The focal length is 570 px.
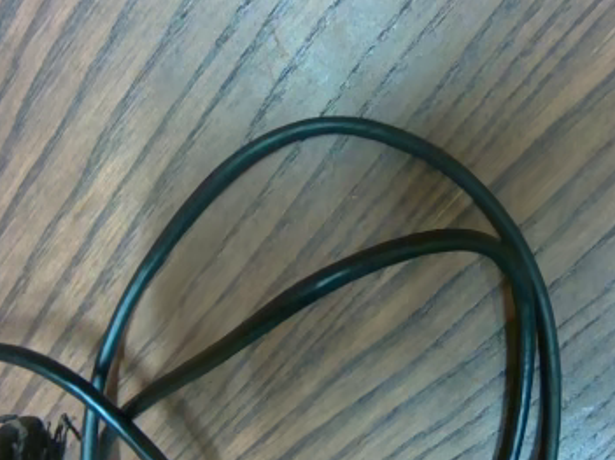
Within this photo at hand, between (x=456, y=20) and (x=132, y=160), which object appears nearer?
(x=456, y=20)

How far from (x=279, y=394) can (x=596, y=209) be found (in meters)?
0.094

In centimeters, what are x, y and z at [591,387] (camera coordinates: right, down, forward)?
(7.3, 4.1, 14.0)

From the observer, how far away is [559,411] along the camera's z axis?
0.467 feet

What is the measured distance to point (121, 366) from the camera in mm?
161

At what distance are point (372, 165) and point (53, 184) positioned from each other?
0.272ft

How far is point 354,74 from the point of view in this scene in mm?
134

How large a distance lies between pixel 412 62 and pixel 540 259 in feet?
0.186

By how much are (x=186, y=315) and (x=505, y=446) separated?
0.092m

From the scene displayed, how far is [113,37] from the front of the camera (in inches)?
5.57

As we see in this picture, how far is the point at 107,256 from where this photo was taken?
0.155m

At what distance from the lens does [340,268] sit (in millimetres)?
144

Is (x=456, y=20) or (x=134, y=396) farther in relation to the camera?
(x=134, y=396)

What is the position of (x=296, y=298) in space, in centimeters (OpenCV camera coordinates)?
(-0.2, 1.8, 14.7)

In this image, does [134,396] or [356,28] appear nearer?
[356,28]

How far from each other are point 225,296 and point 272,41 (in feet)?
0.215

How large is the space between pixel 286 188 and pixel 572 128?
69mm

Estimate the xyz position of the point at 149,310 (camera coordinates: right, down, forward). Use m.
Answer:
(-0.042, 0.022, 0.156)

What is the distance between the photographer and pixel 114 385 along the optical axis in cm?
16.3

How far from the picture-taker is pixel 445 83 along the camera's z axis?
13.1 centimetres

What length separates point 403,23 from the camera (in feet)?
0.425
